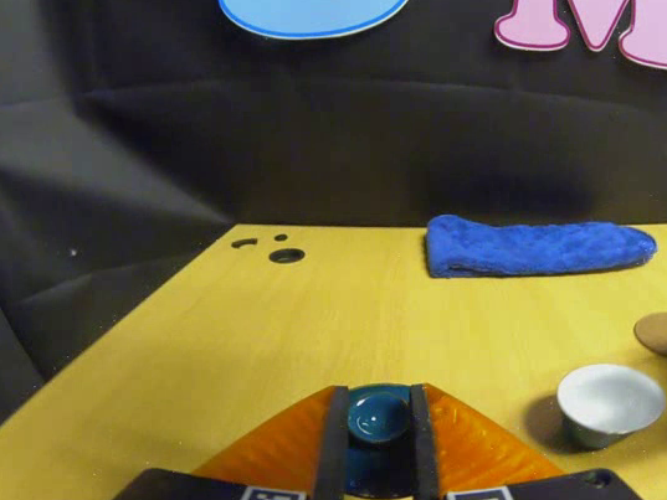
Prompt: I need to know if the folded blue towel at [538, 246] is closer than 11 inches to the camera. Format: JSON
Response: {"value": false}

Prompt: What's the distance to the bench at [271, 338] from the camera position? Report lengths in inches. Format: JSON
Response: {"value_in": 15.4}

Prompt: From the camera's point of view, is the dark teal lid at [379, 415] more than 12 inches away? Format: JSON
Response: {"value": false}

Prompt: Is the spot at pixel [439, 495] further back in the scene than the teacup at [610, 400]? Format: JSON
Response: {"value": false}

Prompt: Estimate how far from the lens the spot at pixel [435, 127] is. Report lengths in inches. Format: JSON
Response: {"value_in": 21.3}

